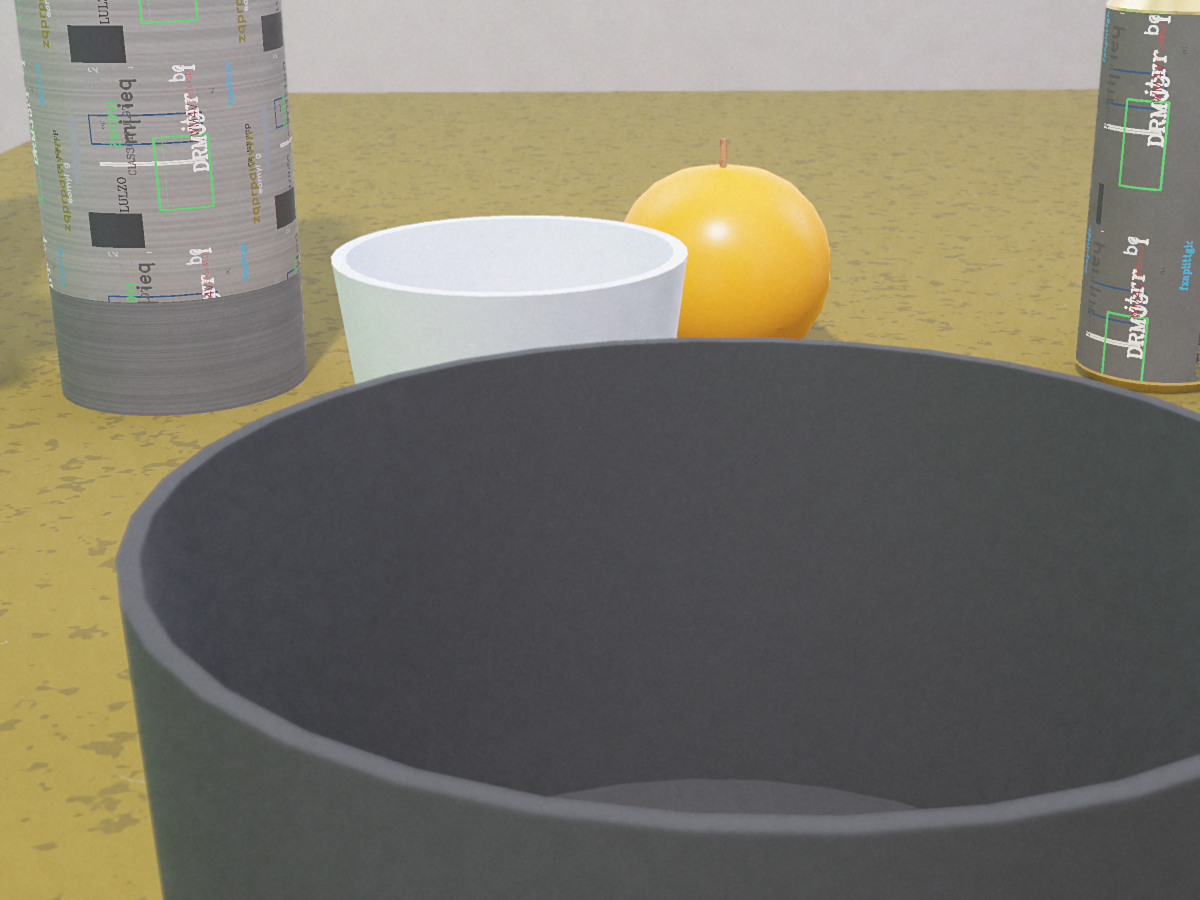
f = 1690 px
Q: Pixel (232, 879) is how far from the camera? In cm, please. Roughly is fine.
A: 19
Q: Okay, pixel (419, 852) versus pixel (427, 755): which one's closer to the camera?
A: pixel (419, 852)
Q: what is distance between pixel (232, 879) and pixel (456, 326)
In cm, please. Roughly is fine.
A: 17
Q: From the camera, how far is pixel (110, 132)? In cm, please. Roughly is fine.
A: 55
